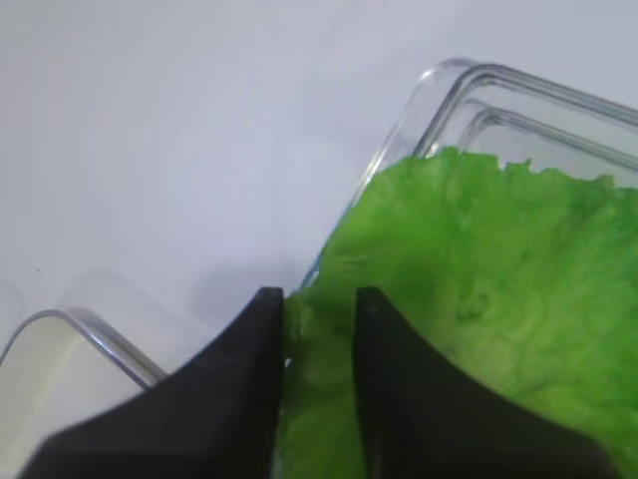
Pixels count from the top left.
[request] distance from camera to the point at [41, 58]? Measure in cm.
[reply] 32.6
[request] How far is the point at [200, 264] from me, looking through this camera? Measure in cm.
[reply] 23.5
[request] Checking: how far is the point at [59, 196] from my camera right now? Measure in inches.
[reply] 11.3
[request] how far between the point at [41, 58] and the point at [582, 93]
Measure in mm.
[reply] 324
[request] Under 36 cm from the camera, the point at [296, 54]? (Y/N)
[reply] Y
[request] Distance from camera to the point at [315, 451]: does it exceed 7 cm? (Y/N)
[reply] Y
